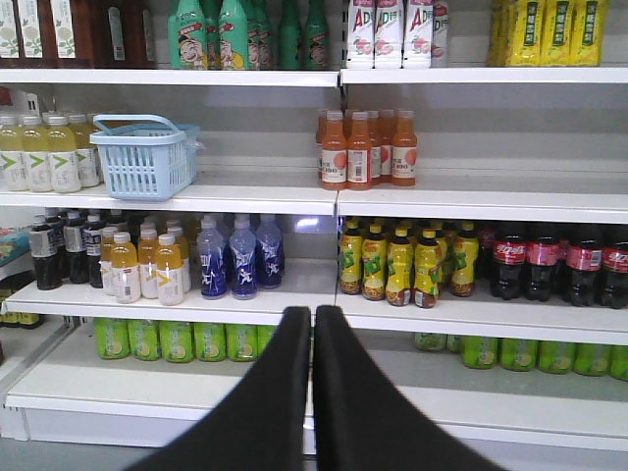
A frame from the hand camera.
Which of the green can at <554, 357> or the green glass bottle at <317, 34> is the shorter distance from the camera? green glass bottle
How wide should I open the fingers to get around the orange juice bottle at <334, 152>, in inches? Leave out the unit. 2.2
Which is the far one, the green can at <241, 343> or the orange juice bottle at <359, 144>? green can
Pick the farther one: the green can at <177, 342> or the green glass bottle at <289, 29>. green can
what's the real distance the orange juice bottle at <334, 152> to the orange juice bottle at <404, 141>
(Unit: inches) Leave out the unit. 12.0
